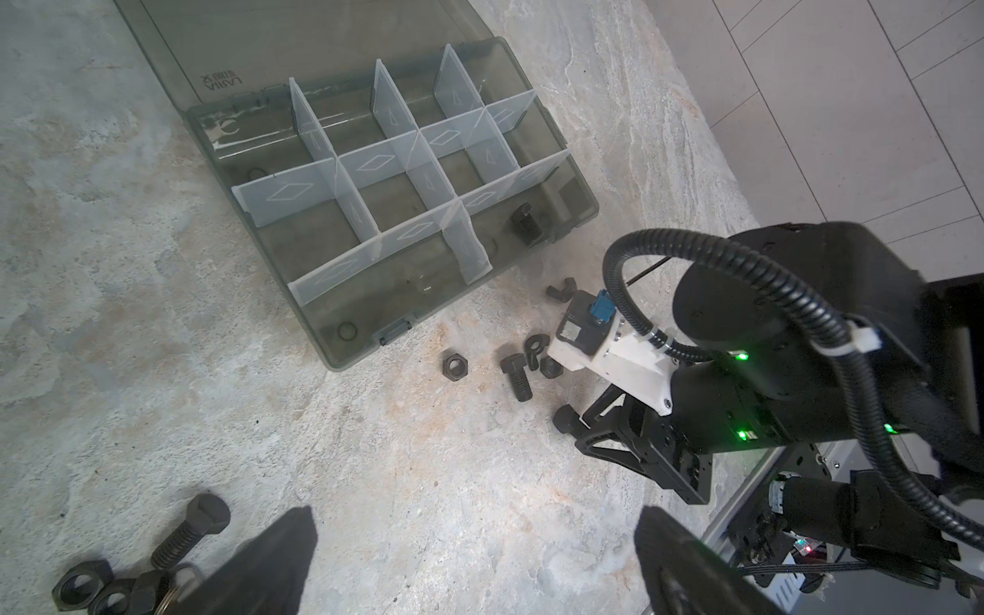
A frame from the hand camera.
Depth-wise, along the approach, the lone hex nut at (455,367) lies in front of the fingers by 204 mm.
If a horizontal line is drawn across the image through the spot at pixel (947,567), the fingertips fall above it.
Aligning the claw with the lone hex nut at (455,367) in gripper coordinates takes 16 mm left and 84 mm down.
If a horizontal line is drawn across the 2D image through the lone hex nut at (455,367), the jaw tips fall below it.
